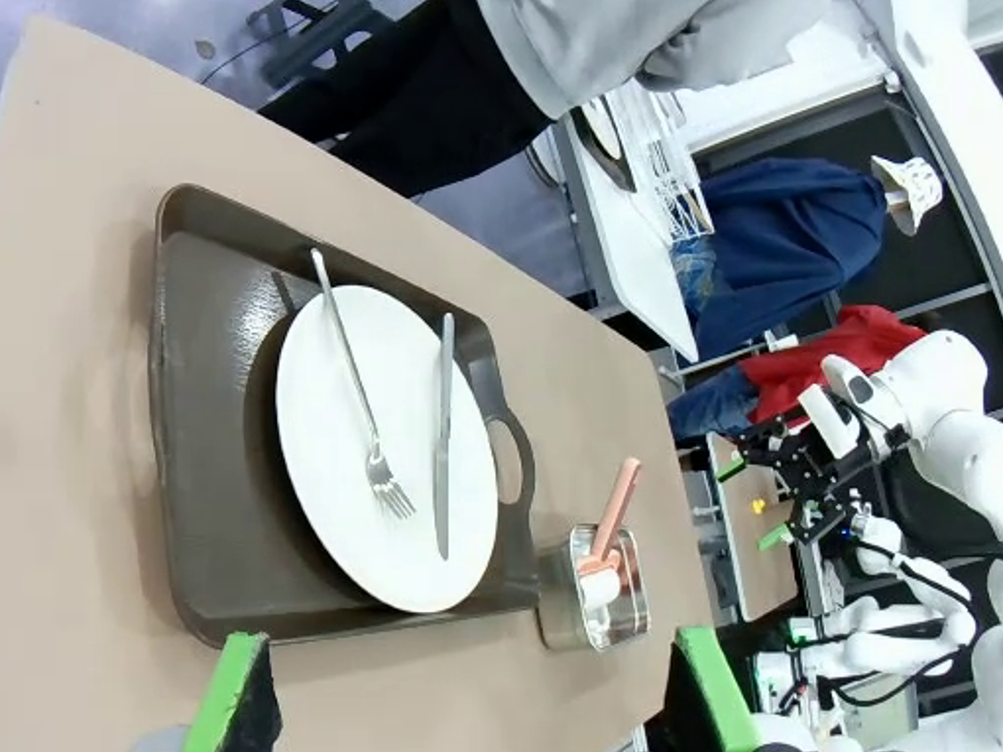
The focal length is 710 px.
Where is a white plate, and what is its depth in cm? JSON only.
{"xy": [382, 552], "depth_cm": 50.1}
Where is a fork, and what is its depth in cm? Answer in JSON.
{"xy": [388, 489], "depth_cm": 52.1}
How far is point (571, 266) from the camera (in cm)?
348.3
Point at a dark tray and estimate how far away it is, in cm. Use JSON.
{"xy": [248, 562], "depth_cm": 41.1}
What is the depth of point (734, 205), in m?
1.87
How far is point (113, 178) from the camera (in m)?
0.39
